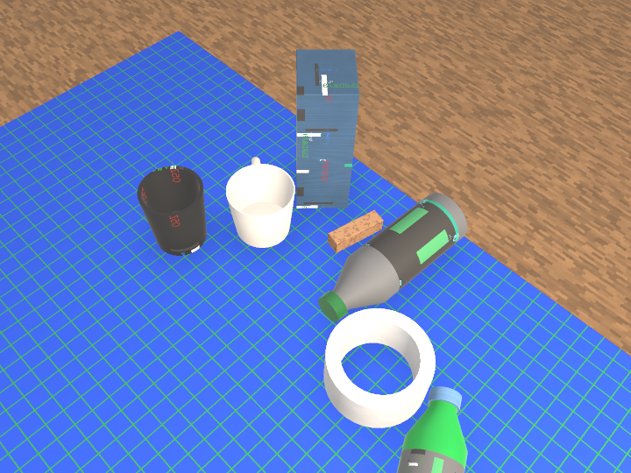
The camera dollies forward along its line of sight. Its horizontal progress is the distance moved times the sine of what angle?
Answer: 36°
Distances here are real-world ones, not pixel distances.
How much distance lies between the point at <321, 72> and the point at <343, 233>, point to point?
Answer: 18.3 cm
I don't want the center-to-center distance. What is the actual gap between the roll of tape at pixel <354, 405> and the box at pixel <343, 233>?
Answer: 10.2 cm
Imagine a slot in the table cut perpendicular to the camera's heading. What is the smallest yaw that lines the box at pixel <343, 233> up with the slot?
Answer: 33°
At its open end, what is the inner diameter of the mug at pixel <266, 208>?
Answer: 7.2 cm
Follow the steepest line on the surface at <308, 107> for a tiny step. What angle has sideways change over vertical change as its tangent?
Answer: 0°
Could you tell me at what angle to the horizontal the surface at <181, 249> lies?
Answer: 86°
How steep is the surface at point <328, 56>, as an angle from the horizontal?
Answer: 0°
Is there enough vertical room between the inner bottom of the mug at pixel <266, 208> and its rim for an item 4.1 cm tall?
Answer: Yes
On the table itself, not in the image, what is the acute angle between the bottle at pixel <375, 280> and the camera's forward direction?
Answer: 46°
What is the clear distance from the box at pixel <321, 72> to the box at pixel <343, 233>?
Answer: 3.0 cm
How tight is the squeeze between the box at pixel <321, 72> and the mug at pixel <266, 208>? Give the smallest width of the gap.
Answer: 1.0 cm
